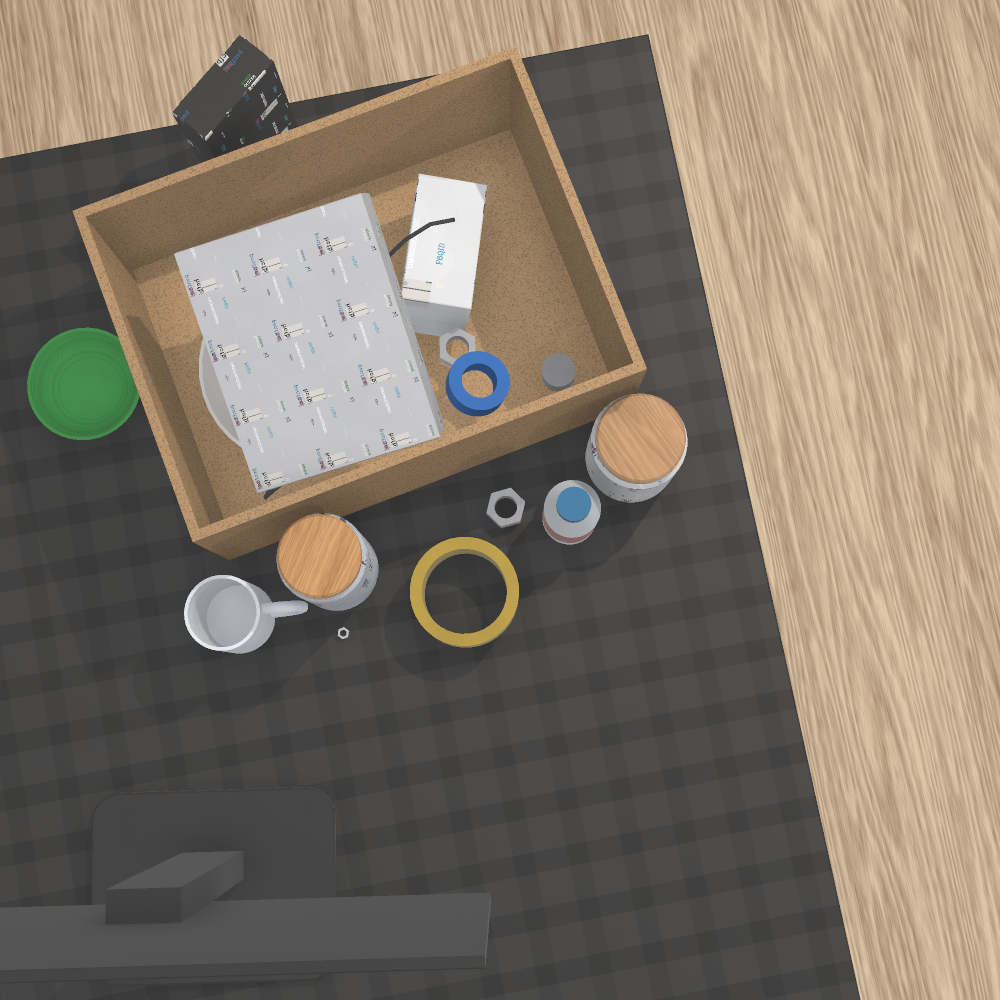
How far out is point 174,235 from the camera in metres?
1.436

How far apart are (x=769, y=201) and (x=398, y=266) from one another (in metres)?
1.095

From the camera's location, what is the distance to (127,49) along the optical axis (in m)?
2.455

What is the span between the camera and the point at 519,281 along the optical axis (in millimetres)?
1479

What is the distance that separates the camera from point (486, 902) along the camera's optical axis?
1.206 metres

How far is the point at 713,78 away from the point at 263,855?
1525 mm

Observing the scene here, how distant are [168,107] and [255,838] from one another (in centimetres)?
141.3

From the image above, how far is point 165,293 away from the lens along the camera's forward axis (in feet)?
4.854

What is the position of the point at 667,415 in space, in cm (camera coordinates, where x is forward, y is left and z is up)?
(134.4, -14.4, 7.2)

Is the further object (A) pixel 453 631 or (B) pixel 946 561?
(B) pixel 946 561

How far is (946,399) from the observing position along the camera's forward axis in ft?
7.807

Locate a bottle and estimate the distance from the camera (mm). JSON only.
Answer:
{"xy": [571, 512], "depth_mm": 1350}

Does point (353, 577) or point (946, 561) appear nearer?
point (353, 577)

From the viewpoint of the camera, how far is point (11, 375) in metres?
1.474

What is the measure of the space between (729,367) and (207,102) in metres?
1.237

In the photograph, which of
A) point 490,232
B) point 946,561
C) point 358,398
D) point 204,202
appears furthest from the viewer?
point 946,561

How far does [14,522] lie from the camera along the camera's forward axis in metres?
1.456

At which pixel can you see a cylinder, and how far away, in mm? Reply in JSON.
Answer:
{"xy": [558, 372], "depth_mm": 1445}

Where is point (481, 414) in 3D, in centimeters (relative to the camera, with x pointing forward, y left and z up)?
(139.4, 1.6, 7.6)
